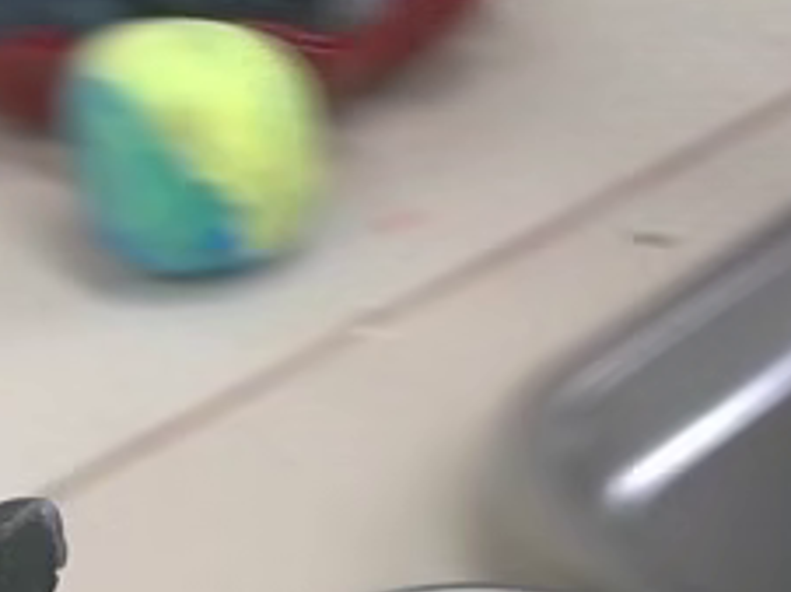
width of the green-yellow ball near (190, 141)?
~6.5 cm
What's the camera's distance to the green-yellow ball near (190, 141)?
~34.5 cm
